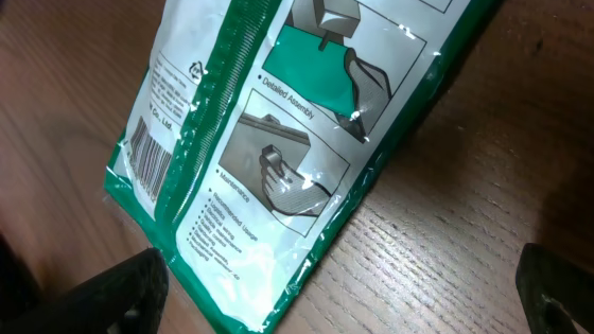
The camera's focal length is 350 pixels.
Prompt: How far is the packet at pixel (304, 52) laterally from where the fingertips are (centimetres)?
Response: left: 1.2 centimetres

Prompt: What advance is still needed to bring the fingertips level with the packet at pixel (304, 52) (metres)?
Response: 0.057 metres

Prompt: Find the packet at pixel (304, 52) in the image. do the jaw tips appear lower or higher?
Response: lower

